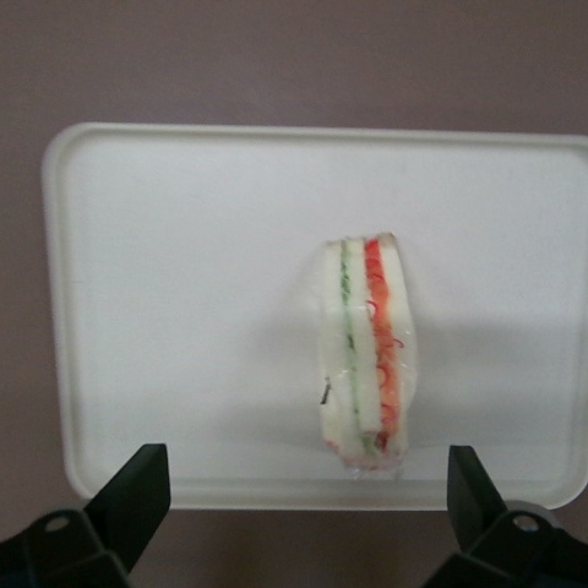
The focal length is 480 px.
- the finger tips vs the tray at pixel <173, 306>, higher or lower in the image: Lower.
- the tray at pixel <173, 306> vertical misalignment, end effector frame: Up 2.0 centimeters.
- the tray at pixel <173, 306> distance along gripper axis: 17.3 centimeters.
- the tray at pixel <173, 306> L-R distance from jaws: Left 10.8 centimeters.
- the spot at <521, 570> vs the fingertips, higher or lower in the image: Lower.
